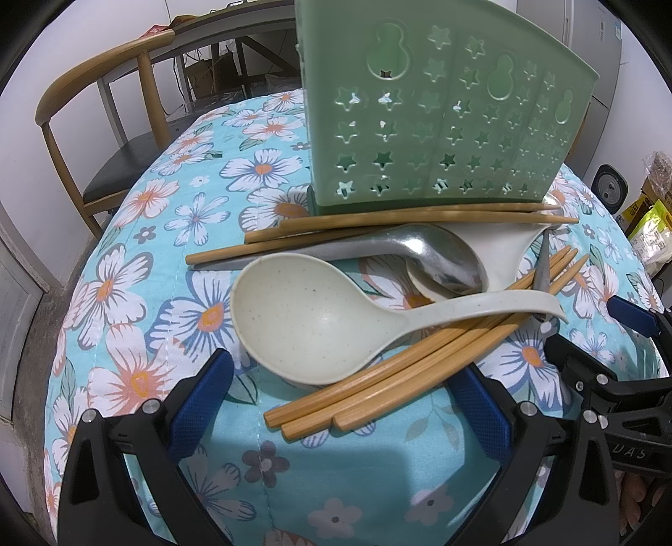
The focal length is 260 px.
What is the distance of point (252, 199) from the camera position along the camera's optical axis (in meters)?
0.166

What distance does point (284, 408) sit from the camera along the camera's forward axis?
0.269 feet

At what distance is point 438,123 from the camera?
10.1 centimetres

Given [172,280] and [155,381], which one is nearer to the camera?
[155,381]

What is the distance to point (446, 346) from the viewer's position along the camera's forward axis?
0.313ft

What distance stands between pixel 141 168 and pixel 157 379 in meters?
0.551

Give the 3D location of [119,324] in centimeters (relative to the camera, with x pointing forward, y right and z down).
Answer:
(10.5, -12.1, 2.3)

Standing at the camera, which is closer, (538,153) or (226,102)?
(538,153)

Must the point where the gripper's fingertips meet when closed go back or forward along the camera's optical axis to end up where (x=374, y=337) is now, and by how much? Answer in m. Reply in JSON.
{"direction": "back", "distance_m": 0.024}

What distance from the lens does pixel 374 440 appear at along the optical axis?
8.3 centimetres

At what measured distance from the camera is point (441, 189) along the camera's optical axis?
5.25 inches

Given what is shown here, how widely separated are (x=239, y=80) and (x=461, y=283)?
180.3cm

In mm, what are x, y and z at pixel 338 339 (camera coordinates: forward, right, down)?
(107, 1, 24)

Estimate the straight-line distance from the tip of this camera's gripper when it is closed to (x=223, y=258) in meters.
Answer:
0.079

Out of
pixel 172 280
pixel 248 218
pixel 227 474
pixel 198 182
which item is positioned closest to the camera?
pixel 227 474

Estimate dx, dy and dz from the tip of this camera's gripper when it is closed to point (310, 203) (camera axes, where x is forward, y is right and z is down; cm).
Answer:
(2.4, -1.6, -8.3)

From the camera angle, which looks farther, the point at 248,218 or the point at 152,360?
the point at 248,218

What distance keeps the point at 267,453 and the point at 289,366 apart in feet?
0.120

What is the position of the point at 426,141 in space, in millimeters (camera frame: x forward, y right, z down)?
(108, 44, -70)

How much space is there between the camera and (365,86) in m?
0.087

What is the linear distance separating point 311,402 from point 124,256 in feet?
0.506

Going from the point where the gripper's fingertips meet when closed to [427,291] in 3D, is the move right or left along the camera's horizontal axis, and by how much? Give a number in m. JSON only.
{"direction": "right", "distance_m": 0.043}

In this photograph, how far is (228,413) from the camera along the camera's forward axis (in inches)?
3.50

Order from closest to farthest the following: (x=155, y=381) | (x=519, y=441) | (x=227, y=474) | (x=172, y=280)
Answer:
(x=519, y=441) → (x=227, y=474) → (x=155, y=381) → (x=172, y=280)

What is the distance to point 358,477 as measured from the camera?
0.243 feet

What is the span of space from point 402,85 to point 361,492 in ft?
0.538

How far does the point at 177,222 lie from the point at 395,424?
0.177 meters
